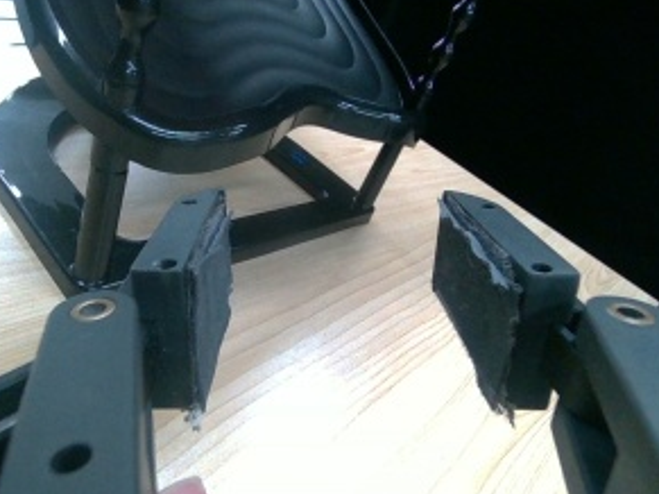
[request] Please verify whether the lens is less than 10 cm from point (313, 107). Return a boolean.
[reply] false
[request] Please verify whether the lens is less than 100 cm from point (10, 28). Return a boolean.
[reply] false
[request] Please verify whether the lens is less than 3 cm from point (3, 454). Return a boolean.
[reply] false
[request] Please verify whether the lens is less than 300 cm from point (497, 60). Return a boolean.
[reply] true
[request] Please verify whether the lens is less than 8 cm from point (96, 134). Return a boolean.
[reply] false
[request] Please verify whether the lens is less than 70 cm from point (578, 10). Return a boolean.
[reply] false
